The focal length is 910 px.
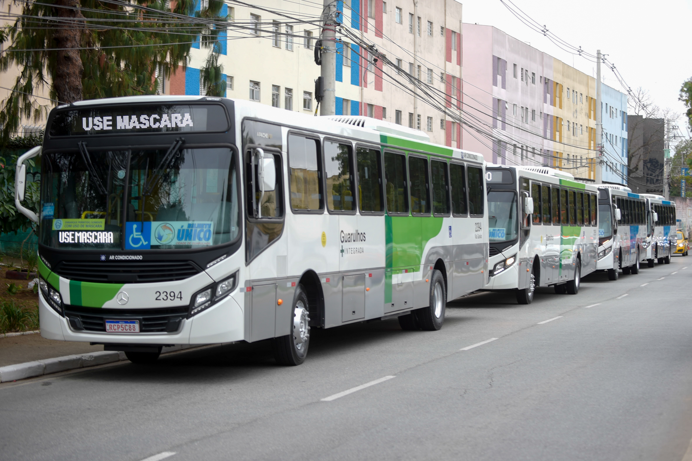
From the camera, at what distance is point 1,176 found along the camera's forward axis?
1648 centimetres

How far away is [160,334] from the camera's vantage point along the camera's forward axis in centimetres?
988

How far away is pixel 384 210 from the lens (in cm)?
1405

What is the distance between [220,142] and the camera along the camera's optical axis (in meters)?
10.0

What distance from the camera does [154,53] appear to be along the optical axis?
61.7ft

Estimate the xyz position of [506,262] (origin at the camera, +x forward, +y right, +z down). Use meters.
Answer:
(21.42, 3.79, 0.75)

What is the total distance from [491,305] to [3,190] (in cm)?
1176

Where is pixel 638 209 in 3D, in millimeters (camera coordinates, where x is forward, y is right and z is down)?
(39812, 12792, -924)

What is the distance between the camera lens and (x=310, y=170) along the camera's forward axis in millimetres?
11820

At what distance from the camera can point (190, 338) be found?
9.84 meters

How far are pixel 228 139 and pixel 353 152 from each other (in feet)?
11.3

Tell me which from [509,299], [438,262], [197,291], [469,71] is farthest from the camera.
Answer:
[469,71]

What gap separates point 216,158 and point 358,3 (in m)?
41.7

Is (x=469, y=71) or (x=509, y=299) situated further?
(x=469, y=71)

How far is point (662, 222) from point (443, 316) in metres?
34.2

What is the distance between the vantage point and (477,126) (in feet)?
216

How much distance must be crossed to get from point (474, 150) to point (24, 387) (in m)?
59.1

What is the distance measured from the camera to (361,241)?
13180 mm

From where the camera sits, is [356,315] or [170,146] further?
[356,315]

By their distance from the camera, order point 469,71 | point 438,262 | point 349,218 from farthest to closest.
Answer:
point 469,71 > point 438,262 > point 349,218

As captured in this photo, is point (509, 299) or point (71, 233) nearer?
point (71, 233)

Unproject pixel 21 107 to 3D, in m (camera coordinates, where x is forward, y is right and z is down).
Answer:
(18.72, -6.68, -2.52)

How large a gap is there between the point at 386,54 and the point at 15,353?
44235mm
